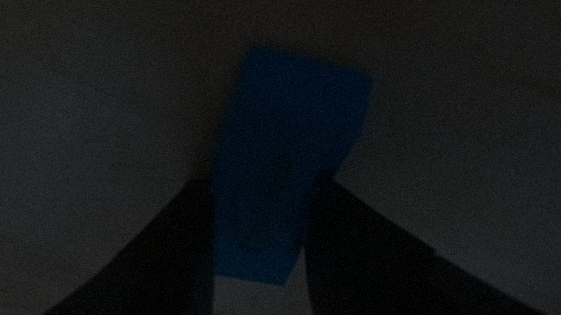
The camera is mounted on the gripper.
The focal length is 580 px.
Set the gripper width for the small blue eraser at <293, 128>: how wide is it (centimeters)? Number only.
1.9

